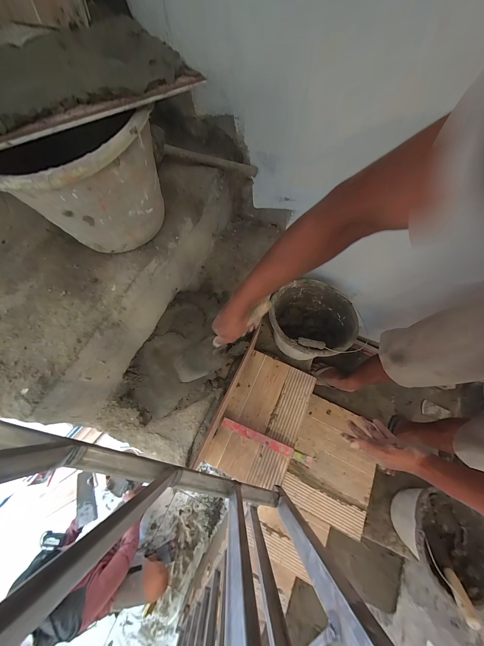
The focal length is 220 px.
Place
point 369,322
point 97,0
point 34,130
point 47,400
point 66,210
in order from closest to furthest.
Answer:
point 34,130 < point 66,210 < point 47,400 < point 97,0 < point 369,322

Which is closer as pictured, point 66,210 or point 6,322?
point 66,210

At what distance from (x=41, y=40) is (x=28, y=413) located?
535mm

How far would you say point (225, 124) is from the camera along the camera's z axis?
0.534m

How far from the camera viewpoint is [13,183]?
259 millimetres

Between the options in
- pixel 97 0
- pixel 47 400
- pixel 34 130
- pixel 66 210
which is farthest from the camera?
pixel 97 0

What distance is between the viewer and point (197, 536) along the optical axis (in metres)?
1.676

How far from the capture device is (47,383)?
0.353 metres

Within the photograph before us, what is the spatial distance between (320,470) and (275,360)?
50.9cm

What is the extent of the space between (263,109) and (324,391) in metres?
1.073

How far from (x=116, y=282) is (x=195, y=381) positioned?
283mm

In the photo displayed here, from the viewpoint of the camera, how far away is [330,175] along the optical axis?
49.0 cm

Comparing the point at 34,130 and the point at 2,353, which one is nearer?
the point at 34,130

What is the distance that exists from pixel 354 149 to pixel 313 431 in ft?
3.199

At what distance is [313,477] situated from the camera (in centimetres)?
88.6

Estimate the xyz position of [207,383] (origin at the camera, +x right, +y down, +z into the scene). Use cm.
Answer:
(-8.6, 14.8, 53.9)

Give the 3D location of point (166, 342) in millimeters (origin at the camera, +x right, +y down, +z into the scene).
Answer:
(-202, 53, 589)

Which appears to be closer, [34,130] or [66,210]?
[34,130]

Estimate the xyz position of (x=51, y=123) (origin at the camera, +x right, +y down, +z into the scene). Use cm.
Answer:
(-21.9, -22.9, 25.3)

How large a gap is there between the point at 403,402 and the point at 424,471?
83.3 cm

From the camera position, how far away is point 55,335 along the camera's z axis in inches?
14.84

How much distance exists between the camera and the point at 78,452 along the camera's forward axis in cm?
31.8

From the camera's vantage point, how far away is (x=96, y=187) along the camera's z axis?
30.8 cm
